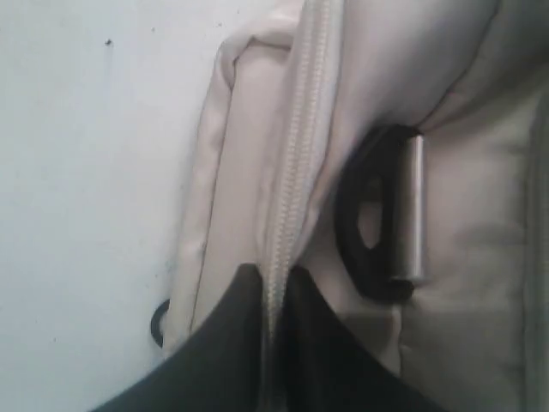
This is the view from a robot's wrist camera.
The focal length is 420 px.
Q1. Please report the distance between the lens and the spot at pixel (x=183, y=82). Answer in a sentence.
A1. The z-distance from the camera to the spot at pixel (x=183, y=82) is 23.3 cm.

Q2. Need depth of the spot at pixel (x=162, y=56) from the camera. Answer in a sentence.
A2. Looking through the camera, the spot at pixel (x=162, y=56) is about 22.8 cm away.

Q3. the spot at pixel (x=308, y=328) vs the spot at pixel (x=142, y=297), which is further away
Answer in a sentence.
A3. Measured from the camera, the farther of the spot at pixel (x=308, y=328) and the spot at pixel (x=142, y=297) is the spot at pixel (x=142, y=297).

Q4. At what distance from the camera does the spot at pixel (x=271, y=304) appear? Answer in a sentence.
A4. The distance between the lens and the spot at pixel (x=271, y=304) is 10.3 cm.

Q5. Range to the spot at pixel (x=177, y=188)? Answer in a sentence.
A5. The z-distance from the camera to the spot at pixel (x=177, y=188) is 24.2 cm.

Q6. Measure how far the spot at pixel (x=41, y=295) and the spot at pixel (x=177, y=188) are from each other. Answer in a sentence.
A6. Taking depth into account, the spot at pixel (x=41, y=295) and the spot at pixel (x=177, y=188) are 9.2 cm apart.

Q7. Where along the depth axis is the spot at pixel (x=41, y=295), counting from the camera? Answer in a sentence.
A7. The z-distance from the camera to the spot at pixel (x=41, y=295) is 23.1 cm.

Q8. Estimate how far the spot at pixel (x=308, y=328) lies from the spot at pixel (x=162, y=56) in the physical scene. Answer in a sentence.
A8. Measured point to point, the spot at pixel (x=162, y=56) and the spot at pixel (x=308, y=328) are 18.6 cm apart.

